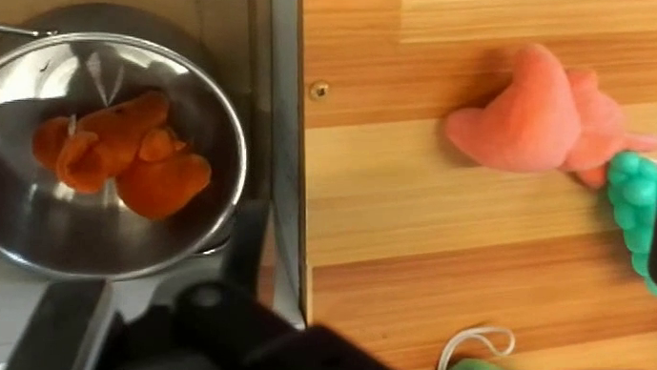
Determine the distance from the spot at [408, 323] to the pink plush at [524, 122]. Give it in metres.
0.108 m.
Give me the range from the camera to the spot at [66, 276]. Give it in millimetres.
318 mm.
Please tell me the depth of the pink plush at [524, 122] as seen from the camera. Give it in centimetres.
24.0 cm.
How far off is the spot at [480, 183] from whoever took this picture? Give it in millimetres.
283 mm.
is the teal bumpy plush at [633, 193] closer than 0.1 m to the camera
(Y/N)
N.
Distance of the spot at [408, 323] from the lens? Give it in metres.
0.303 m.
